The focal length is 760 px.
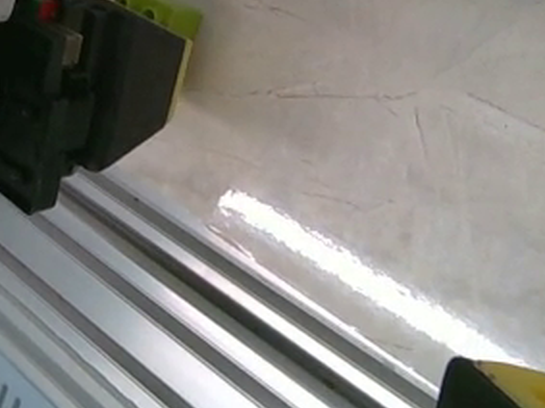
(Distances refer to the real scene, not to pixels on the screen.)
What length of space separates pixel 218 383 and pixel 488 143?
0.14 m

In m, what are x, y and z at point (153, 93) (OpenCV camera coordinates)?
(-0.042, -0.039, 0.265)

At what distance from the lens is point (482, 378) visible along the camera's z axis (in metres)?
0.09

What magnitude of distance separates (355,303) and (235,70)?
0.10 m

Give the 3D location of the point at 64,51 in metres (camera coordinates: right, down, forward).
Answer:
(-0.060, -0.044, 0.212)

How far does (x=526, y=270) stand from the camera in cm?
26.0

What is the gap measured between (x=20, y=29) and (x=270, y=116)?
0.12 metres

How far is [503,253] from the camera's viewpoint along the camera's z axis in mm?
262

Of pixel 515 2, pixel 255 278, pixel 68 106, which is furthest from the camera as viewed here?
pixel 255 278

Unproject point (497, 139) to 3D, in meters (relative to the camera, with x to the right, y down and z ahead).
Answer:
(0.072, -0.022, 0.260)

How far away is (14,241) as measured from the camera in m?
0.38

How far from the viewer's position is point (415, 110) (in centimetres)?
27.2

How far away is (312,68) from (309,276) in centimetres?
7.9

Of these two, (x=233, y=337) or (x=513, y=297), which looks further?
(x=233, y=337)

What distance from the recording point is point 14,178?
230 mm

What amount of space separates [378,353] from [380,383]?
11 mm

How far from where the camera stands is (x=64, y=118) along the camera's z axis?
0.22 metres

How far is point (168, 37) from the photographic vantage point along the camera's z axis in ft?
0.85

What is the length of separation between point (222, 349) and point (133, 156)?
0.298ft

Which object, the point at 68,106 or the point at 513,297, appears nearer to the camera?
the point at 68,106

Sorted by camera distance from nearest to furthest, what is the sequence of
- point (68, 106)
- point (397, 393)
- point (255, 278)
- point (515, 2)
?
point (68, 106), point (515, 2), point (397, 393), point (255, 278)

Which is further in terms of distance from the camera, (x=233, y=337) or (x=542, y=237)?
(x=233, y=337)

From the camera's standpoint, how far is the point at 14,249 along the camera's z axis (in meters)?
0.38
